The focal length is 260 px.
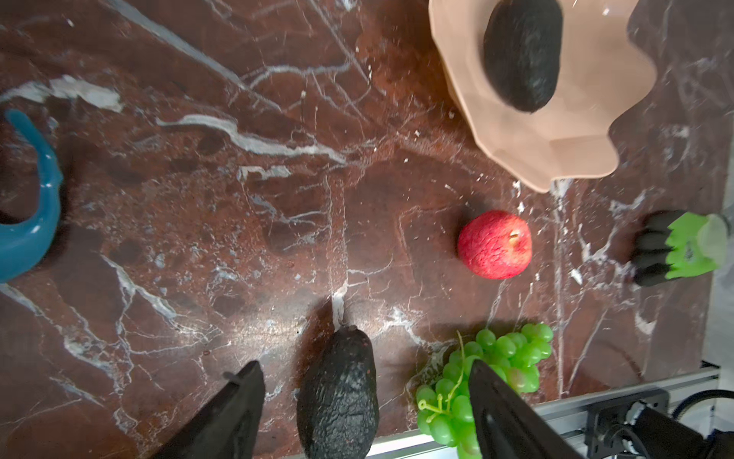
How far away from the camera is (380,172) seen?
0.22 m

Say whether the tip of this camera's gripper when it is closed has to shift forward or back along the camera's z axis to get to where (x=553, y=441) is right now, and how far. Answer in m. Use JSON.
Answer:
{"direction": "back", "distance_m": 0.035}

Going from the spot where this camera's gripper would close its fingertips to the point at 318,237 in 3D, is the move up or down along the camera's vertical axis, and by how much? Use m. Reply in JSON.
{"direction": "up", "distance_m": 0.044}

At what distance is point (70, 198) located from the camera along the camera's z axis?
15.2 centimetres

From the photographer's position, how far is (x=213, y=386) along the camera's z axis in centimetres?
18.5

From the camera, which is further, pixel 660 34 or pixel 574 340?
pixel 660 34

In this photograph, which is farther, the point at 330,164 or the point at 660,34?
the point at 660,34

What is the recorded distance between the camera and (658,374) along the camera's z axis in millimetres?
421

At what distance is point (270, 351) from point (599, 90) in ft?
1.25

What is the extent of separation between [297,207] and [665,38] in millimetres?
568

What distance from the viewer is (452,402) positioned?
0.21m

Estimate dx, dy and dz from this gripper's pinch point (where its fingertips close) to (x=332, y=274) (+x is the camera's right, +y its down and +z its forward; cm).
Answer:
(-2.7, -1.5, 11.8)

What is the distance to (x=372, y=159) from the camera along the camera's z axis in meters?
0.22

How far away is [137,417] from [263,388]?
0.486 feet

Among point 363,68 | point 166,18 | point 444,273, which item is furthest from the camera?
point 444,273

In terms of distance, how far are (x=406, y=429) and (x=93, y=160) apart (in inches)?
12.35

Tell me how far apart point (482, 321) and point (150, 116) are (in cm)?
32.6

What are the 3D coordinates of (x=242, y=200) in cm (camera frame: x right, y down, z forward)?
(-8.8, -1.9, 18.5)

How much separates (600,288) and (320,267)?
0.39 meters

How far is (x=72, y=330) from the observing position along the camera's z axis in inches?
6.13

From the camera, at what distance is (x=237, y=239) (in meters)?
0.18

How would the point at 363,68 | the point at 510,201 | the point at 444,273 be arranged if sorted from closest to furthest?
the point at 363,68 → the point at 444,273 → the point at 510,201

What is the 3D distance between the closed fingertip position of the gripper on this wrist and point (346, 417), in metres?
0.10

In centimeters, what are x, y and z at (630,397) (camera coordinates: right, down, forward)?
(39.5, 23.5, 38.2)

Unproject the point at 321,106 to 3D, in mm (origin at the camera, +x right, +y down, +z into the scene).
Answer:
(-34, -89, 200)

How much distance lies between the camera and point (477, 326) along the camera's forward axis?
273mm

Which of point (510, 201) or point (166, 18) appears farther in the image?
point (510, 201)
